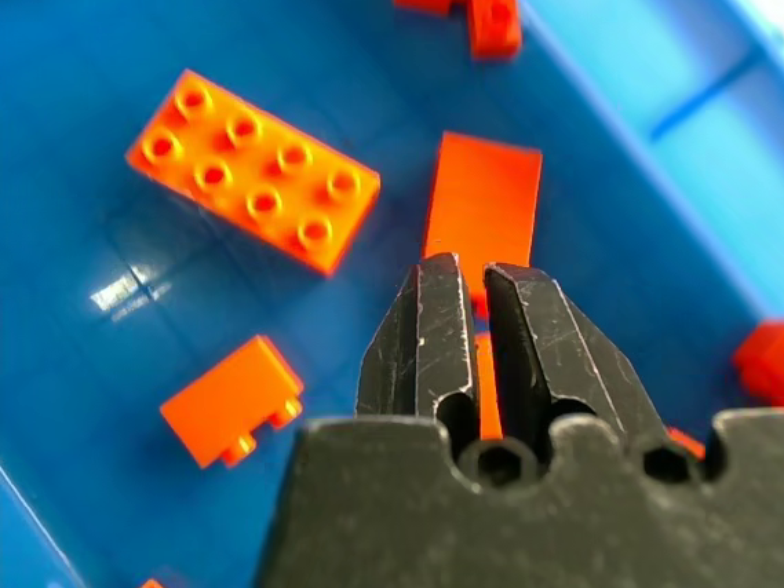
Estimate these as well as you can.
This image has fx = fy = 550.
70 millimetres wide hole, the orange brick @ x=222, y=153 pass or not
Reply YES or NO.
YES

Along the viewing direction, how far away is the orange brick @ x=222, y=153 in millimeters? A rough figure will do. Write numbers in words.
one hundred forty-two millimetres

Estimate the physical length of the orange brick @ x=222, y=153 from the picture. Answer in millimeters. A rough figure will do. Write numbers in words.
sixty-one millimetres

